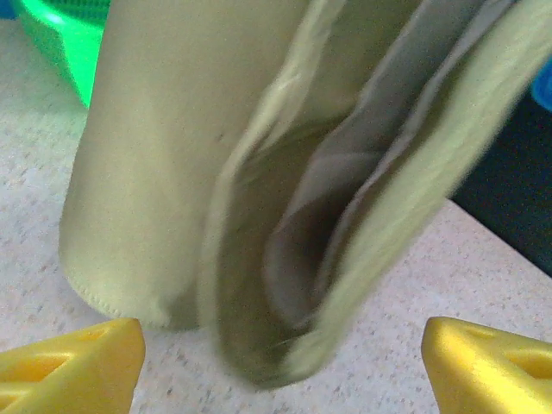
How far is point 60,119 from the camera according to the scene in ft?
1.005

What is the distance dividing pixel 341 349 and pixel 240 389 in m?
0.079

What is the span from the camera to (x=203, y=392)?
188 millimetres

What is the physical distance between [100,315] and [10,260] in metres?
0.066

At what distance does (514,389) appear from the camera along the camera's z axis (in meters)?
0.059

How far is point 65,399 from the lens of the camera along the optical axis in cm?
6.2

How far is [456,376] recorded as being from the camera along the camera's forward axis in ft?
0.253

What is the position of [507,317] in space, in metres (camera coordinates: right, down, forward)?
(0.218, 0.102, 0.316)

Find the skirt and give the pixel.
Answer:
(172, 129)

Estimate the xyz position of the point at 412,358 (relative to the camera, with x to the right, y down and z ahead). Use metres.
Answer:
(0.101, 0.110, 0.249)

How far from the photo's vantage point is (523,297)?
34.6cm

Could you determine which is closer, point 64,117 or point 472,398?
point 472,398

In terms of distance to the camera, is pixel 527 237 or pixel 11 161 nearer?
pixel 11 161

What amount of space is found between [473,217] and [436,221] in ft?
0.257

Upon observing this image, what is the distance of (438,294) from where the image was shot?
12.12 inches

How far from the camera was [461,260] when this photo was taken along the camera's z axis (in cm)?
35.7

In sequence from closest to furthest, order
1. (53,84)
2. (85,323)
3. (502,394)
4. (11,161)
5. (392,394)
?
(502,394) → (85,323) → (392,394) → (11,161) → (53,84)

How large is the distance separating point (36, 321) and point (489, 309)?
1.184 ft
